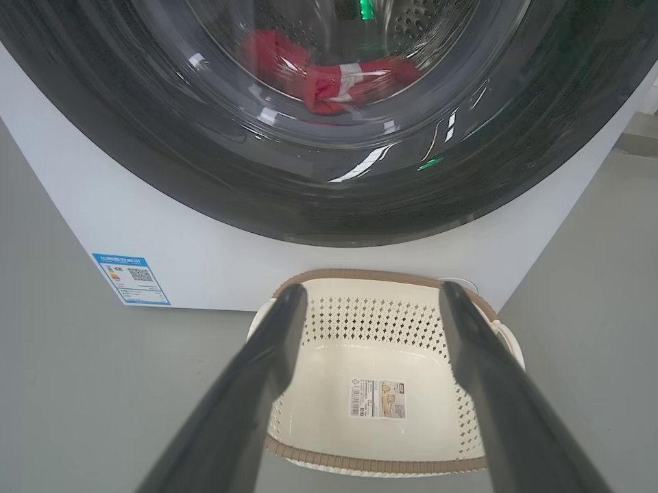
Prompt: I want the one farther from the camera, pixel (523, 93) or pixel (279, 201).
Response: pixel (279, 201)

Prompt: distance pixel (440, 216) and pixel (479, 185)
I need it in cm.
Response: 4.6

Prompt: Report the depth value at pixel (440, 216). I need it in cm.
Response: 30.6

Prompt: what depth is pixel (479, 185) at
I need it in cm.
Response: 28.0

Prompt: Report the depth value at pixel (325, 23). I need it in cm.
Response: 32.5

